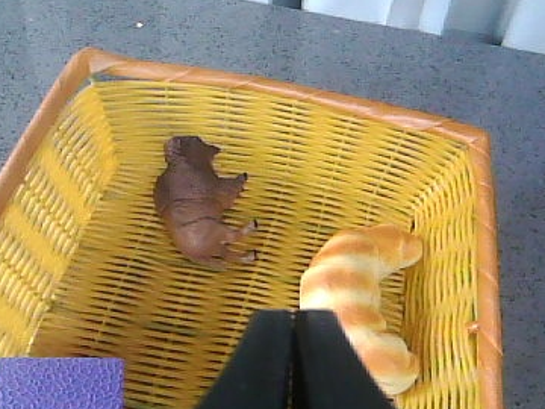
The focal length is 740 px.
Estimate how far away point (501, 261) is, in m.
0.520
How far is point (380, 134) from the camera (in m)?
0.509
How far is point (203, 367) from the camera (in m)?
0.435
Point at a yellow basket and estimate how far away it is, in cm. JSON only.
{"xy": [65, 267], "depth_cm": 45.8}
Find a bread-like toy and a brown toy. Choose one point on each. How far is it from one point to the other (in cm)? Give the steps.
Bread-like toy: pixel (345, 271), depth ≈ 44.2 cm
Brown toy: pixel (194, 199), depth ≈ 47.4 cm
Gap across the image ≈ 10.3 cm
Depth gap = 47.4 - 44.2 = 3.2 cm
Total distance = √(gap across the image² + depth gap²) = √(10.3² + 3.2²) = 10.8 cm
